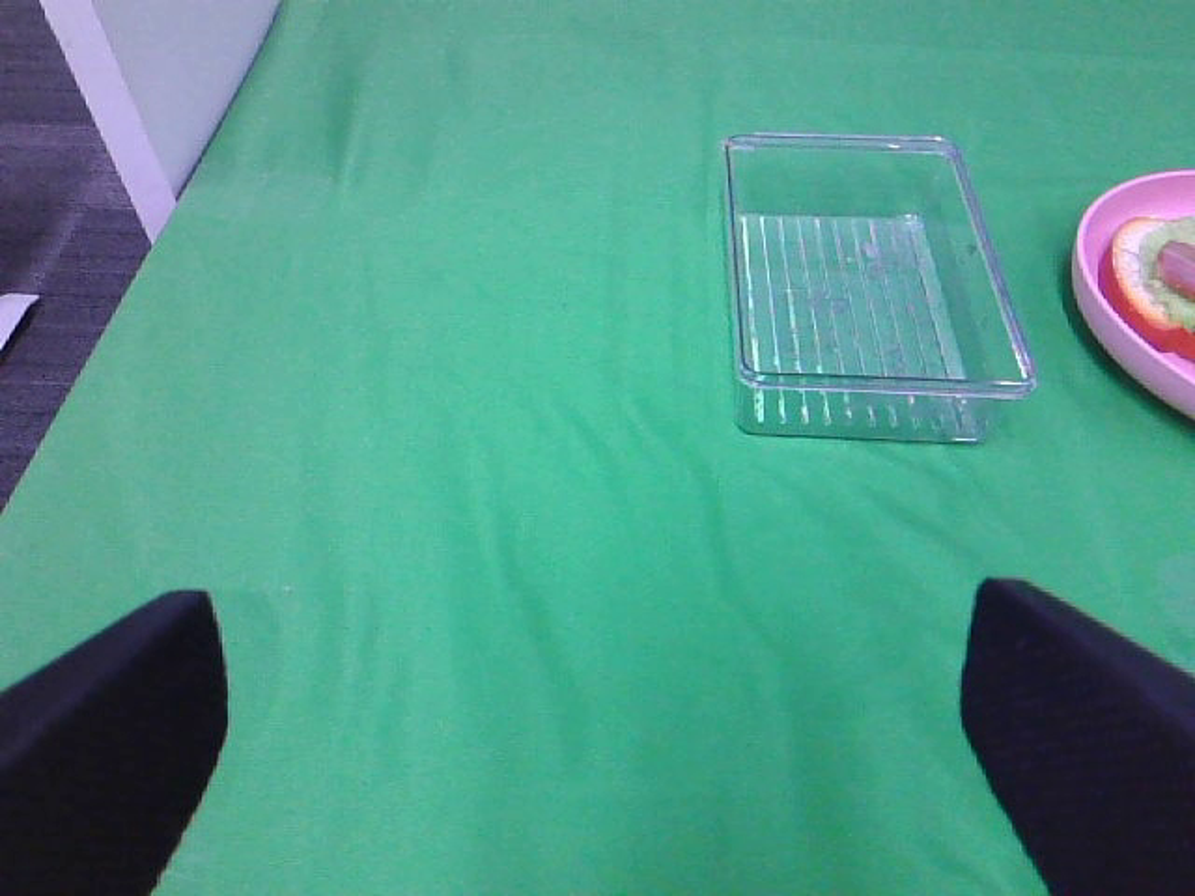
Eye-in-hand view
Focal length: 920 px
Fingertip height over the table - 24.7 centimetres.
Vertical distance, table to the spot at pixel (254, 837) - 0.0 centimetres.
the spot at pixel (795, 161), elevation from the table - 3.3 centimetres.
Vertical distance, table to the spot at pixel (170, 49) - 6.3 centimetres.
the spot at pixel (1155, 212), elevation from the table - 1.8 centimetres.
